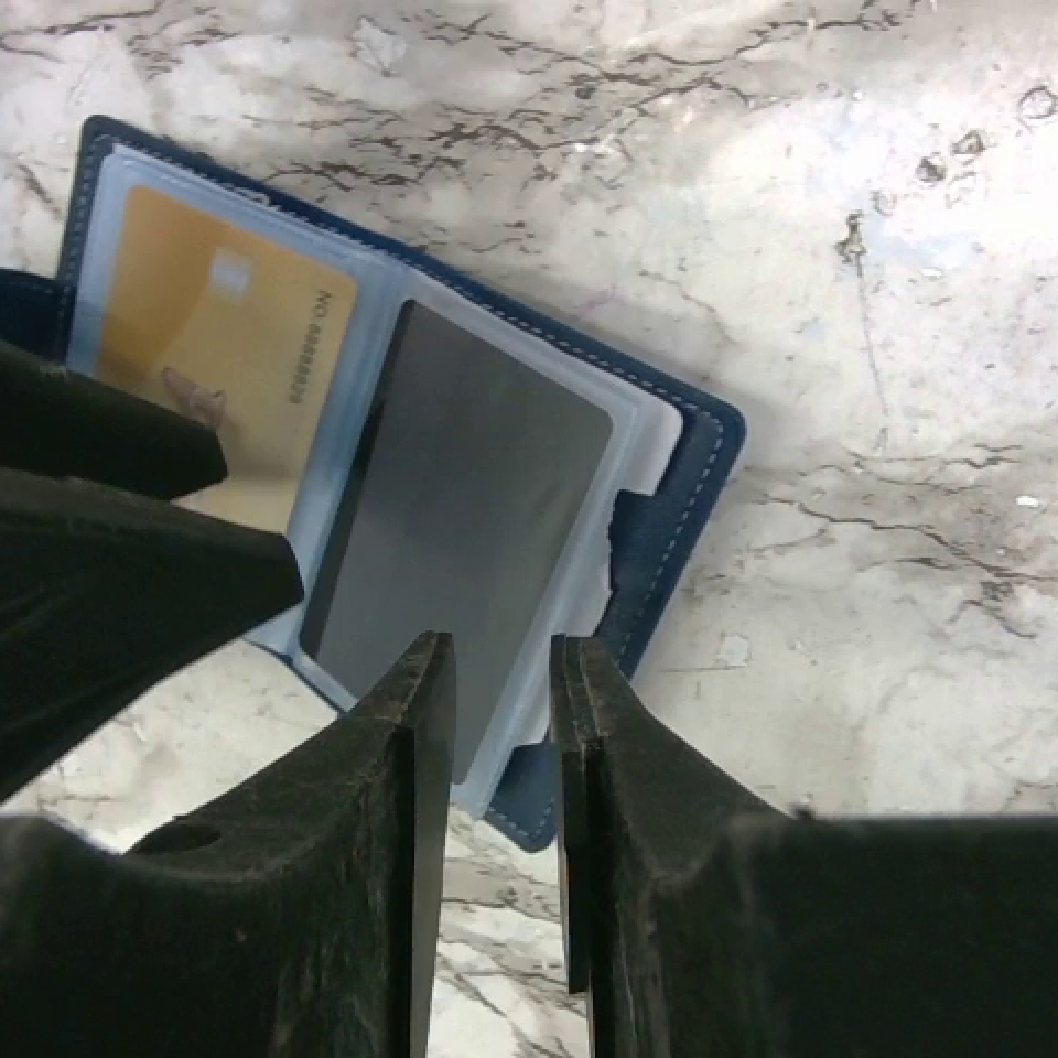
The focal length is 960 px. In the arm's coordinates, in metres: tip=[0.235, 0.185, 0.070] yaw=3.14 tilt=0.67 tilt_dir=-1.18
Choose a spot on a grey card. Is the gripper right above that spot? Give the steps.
Grey card: at (468, 497)
Spot straight below the gripper: (569, 582)
Error right in the picture ≈ -0.022 m
Error up in the picture ≈ 0.015 m
Picture right, in the arm's axes = (cos(yaw), sin(yaw)) = (cos(3.14), sin(3.14)) = (-1.000, 0.002)
Picture up, in the arm's axes = (-sin(yaw), cos(yaw)) = (-0.002, -1.000)
Move = error right × picture right + error up × picture up = -0.022 × (-1.000, 0.002) + 0.015 × (-0.002, -1.000) = (0.022, -0.015) m
New position = tip + move = (0.235, 0.185) + (0.022, -0.015) = (0.257, 0.170) m
Distance to move = √(0.022² + (-0.015)²) = 0.027 m
Lined up (within 0.02 m)? 0.027 ≥ 0.02, so no
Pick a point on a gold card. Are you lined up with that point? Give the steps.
Gold card: at (214, 322)
Spot straight below the gripper: (569, 582)
Error right in the picture ≈ -0.079 m
Error up in the picture ≈ 0.048 m
Picture right, in the arm's axes = (cos(yaw), sin(yaw)) = (cos(3.14), sin(3.14)) = (-1.000, 0.002)
Picture up, in the arm's axes = (-sin(yaw), cos(yaw)) = (-0.002, -1.000)
Move = error right × picture right + error up × picture up = -0.079 × (-1.000, 0.002) + 0.048 × (-0.002, -1.000) = (0.079, -0.048) m
New position = tip + move = (0.235, 0.185) + (0.079, -0.048) = (0.314, 0.137) m
Distance to move = √(0.079² + (-0.048)²) = 0.092 m
Lined up (within 0.02 m)? 0.092 ≥ 0.02, so no
